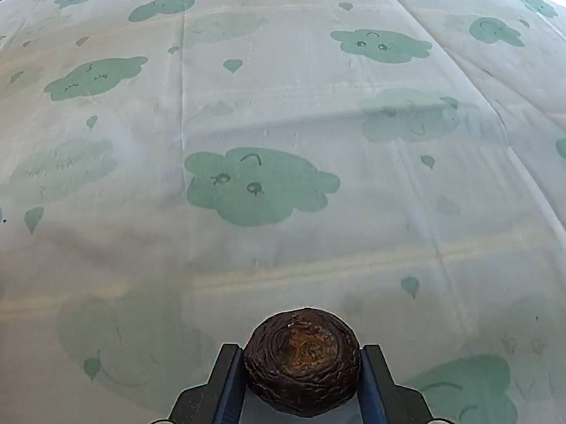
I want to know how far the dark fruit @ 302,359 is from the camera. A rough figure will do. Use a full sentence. The estimated depth of the dark fruit @ 302,359 from the camera is 11 cm.
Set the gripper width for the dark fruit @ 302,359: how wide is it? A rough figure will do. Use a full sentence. Side to side, the width of the dark fruit @ 302,359 is about 3 cm.
